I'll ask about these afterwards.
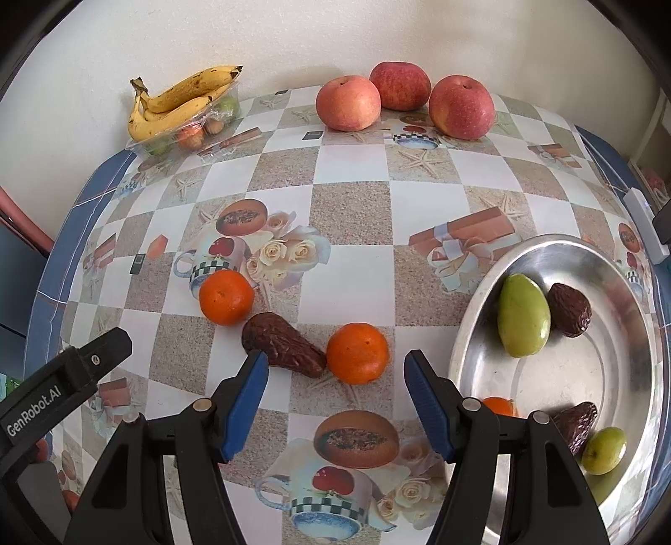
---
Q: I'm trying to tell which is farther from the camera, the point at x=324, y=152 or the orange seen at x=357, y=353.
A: The point at x=324, y=152.
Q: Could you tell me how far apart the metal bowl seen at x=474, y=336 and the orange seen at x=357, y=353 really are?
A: Approximately 6.8 centimetres.
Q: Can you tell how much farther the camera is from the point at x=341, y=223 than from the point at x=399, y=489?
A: Approximately 7.6 centimetres.
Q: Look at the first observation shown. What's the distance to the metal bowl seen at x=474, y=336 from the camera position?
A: Approximately 13.0 centimetres.
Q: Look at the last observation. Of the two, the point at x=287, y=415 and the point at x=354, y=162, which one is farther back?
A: The point at x=354, y=162.
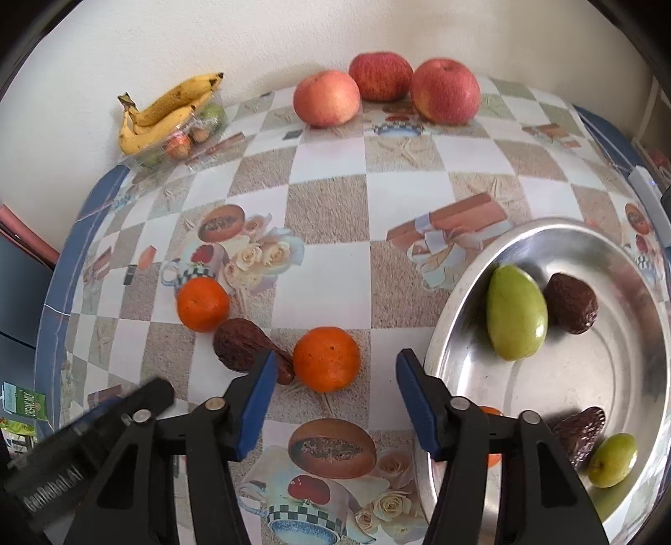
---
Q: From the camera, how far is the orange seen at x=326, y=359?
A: Approximately 12.3 centimetres.
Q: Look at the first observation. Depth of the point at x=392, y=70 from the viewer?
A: Approximately 21.3 centimetres.
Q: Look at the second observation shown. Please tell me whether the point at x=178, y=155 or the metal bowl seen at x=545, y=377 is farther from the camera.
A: The point at x=178, y=155.
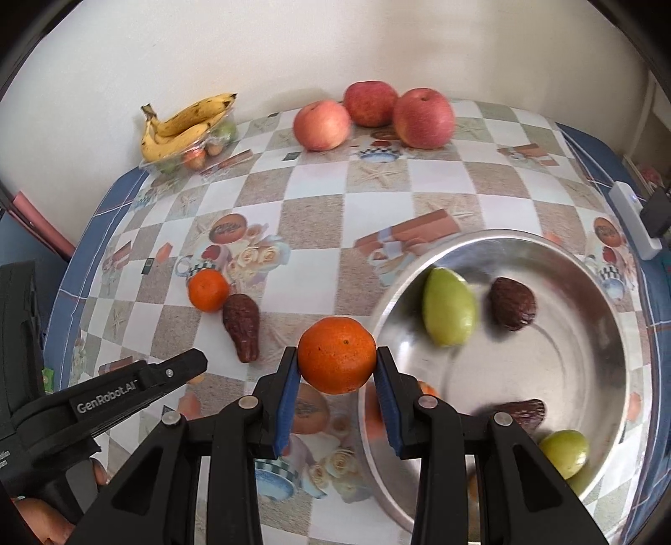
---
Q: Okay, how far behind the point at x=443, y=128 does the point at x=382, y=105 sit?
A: Approximately 4.0 centimetres.
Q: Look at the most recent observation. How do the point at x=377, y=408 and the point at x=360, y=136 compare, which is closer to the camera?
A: The point at x=377, y=408.
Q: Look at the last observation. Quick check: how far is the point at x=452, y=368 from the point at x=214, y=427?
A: Approximately 15.5 centimetres.
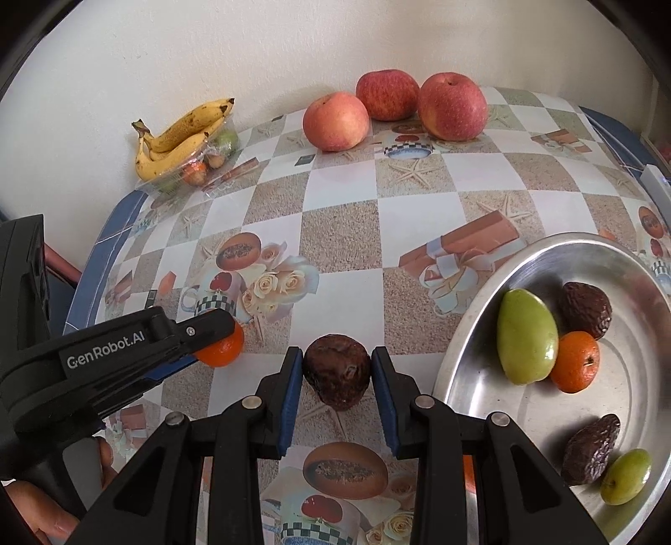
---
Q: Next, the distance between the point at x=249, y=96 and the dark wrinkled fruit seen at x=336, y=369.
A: Approximately 43.2 centimetres.
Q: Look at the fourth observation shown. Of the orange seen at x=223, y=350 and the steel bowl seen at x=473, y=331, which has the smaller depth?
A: The steel bowl.
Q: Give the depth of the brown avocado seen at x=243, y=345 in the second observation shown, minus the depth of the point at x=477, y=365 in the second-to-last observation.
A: -2.4 centimetres.
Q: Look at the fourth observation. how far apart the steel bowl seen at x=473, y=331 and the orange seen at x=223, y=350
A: Approximately 14.5 centimetres.
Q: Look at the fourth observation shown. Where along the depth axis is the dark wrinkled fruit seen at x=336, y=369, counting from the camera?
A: Approximately 10.6 centimetres.
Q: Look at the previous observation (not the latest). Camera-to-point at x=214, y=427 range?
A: Approximately 6.8 centimetres.
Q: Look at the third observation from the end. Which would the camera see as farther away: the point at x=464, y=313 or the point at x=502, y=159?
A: The point at x=502, y=159.
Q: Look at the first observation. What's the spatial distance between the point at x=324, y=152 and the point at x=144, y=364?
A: Approximately 26.2 centimetres.
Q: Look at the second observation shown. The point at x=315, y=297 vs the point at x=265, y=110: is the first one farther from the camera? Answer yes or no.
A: No.
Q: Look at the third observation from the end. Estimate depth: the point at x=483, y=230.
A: Approximately 15.6 centimetres.
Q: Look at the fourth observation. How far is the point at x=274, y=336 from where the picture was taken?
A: Approximately 18.0 centimetres.
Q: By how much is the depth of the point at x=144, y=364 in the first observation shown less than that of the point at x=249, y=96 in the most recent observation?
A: 14.4 centimetres.
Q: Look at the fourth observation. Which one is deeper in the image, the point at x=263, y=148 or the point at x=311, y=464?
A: The point at x=263, y=148.
